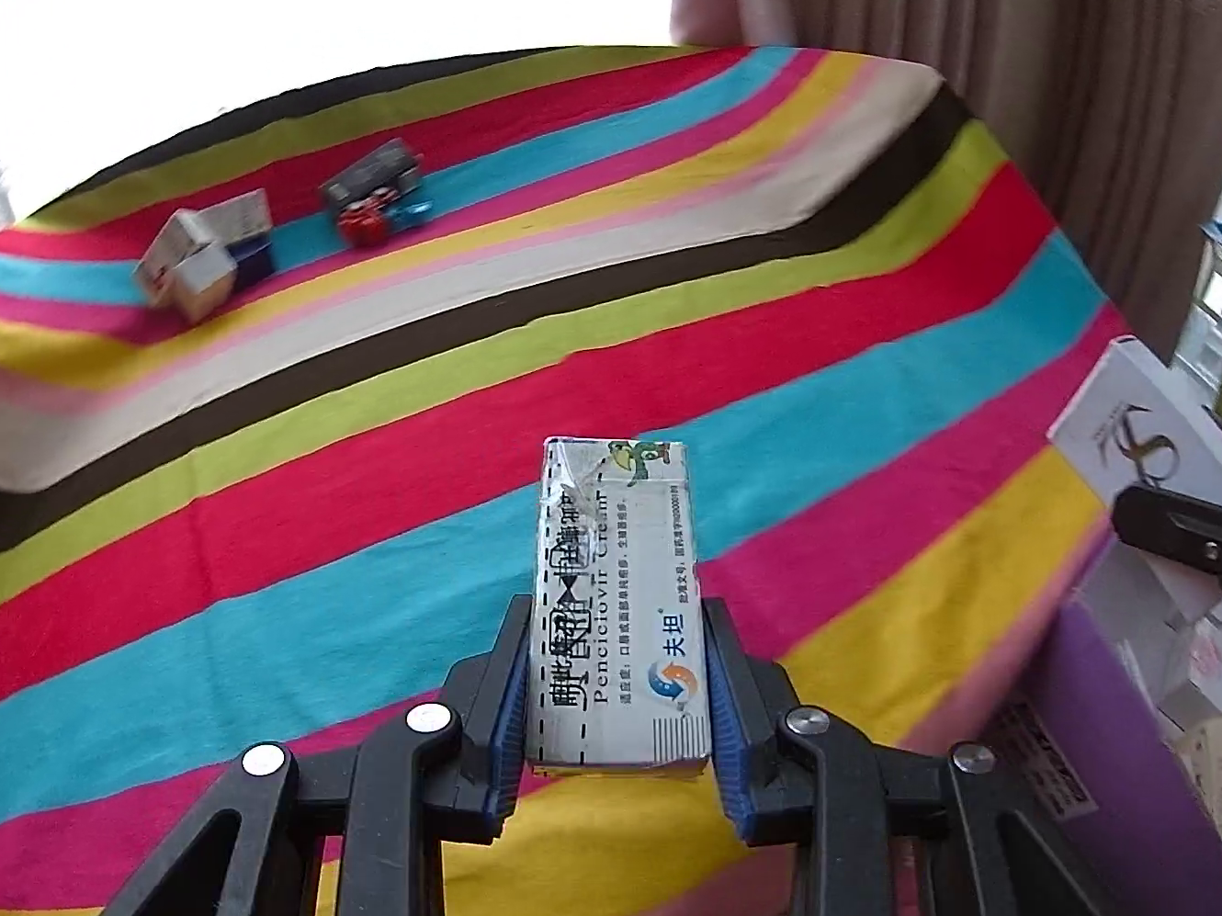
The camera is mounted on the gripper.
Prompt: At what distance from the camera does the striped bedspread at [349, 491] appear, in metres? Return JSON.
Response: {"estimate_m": 0.209}

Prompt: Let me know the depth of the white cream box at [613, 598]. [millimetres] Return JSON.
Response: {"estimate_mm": 106}

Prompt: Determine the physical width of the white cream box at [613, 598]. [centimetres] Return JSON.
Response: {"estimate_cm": 3.2}

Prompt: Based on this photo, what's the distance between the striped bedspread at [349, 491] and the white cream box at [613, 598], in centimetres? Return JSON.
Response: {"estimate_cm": 14.8}

